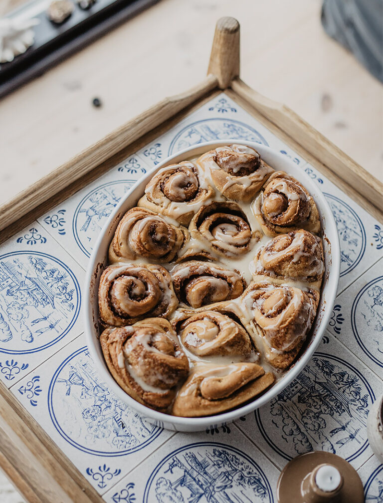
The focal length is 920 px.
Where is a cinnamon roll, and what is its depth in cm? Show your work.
Pixel: (220, 388)
Endpoints: (173, 404), (270, 373)
Size in the image = sqrt((270 - 173)^2 + (404 - 373)^2) = 102 px
Physical size ≈ 9.8 cm
Distance = focal length * physical size / size in the image = 920 * 9.8 / 102 = 88.4 cm
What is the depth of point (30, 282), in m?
1.019
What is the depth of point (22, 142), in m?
1.341
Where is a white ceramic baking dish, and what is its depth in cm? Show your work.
Pixel: (316, 327)
Endpoints: (107, 383), (320, 192)
Size in the image = sqrt((320 - 107)^2 + (383 - 192)^2) = 286 px
Physical size ≈ 29.1 cm
Distance = focal length * physical size / size in the image = 920 * 29.1 / 286 = 93.6 cm
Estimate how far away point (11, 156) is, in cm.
132.9
